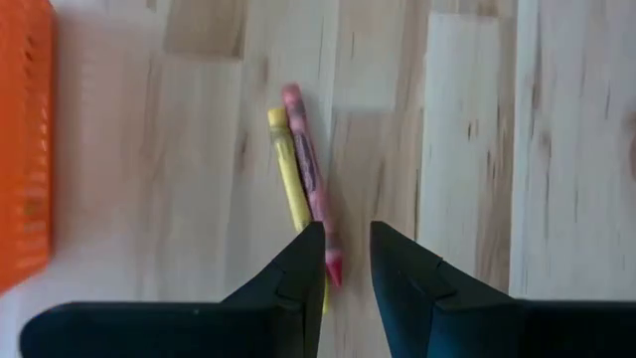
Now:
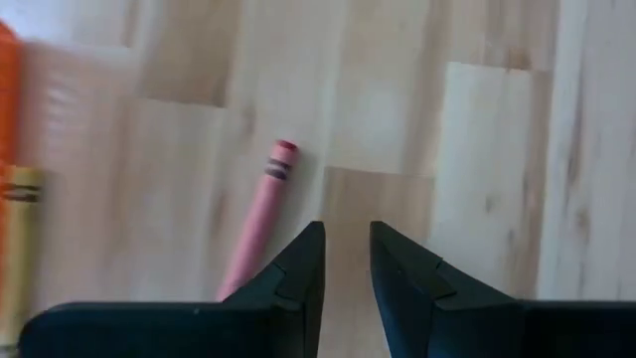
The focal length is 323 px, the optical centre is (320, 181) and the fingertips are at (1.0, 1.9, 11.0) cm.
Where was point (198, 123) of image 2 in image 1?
[219, 74]
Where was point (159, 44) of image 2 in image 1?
[181, 6]
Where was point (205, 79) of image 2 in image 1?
[223, 35]
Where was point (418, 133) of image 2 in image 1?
[408, 73]
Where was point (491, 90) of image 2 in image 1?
[466, 35]
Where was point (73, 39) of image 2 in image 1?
[102, 6]
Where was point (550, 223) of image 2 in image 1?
[519, 143]
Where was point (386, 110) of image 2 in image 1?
[380, 55]
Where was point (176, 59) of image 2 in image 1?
[197, 18]
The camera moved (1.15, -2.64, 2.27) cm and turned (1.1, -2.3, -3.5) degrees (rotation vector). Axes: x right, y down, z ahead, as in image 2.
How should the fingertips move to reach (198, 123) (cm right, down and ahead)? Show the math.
Same point in image 1: (219, 74)
Lens distortion: small
Corrected for the turn = (219, 74) rotated by (-1.1, 2.3, 3.5) degrees = (240, 77)
Shift in y = 77 − 123 = -46 px
Pixels from centre = 77 − 181 = -104 px
Depth = (focal length × move down − pixels from centre × move ahead) ÷ shift = (323 × (-2.64) − (-104) × 2.27) ÷ (-46) = (-852.72 − (-236.08)) ÷ (-46) = -616.64 ÷ (-46) = 13.4 cm
Right of the camera = (x − centre x) × depth ÷ focal length = (198 − 320) × 13.4 ÷ 323 = -5.1 cm
Down from the camera = (y − centre y) × depth ÷ focal length = (123 − 181) × 13.4 ÷ 323 = -2.4 cm
Offset = (right, down, depth) − fingertips = (-5.1, -2.4, 13.4) − (1.0, 1.9, 11.0) = (-6.1, -4.3, 2.4) cm
Would the fingertips close on that exact spot? no
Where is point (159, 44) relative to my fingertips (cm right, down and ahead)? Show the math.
Same point in image 1: (181, 6)
Lens distortion: small
Corrected for the turn = (181, 6) rotated by (-1.1, 2.3, 3.5) degrees = (208, 9)
Shift in x = 208 − 159 = 49 px
Pixels from centre = 208 − 320 = -112 px
Depth = (focal length × move right − pixels from centre × move ahead) ÷ shift = (323 × 1.15 − (-112) × 2.27) ÷ 49 = (371.45 − (-254.24)) ÷ 49 = 625.69 ÷ 49 = 12.8 cm
Right of the camera = (x − centre x) × depth ÷ focal length = (159 − 320) × 12.8 ÷ 323 = -6.4 cm
Down from the camera = (y − centre y) × depth ÷ focal length = (44 − 181) × 12.8 ÷ 323 = -5.4 cm
Offset = (right, down, depth) − fingertips = (-6.4, -5.4, 12.8) − (1.0, 1.9, 11.0) = (-7.4, -7.3, 1.8) cm
Would the fingertips close on that exact spot? no
